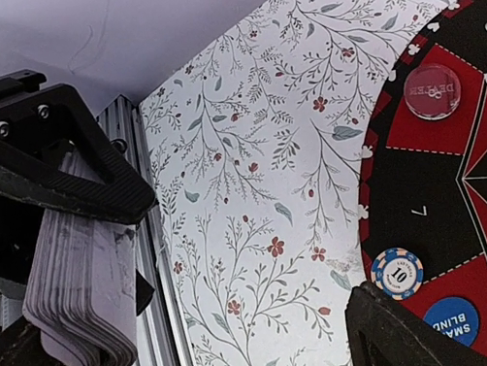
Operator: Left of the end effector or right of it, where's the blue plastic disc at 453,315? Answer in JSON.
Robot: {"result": "right"}
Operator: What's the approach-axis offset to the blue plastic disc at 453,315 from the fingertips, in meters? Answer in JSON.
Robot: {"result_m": 0.045}
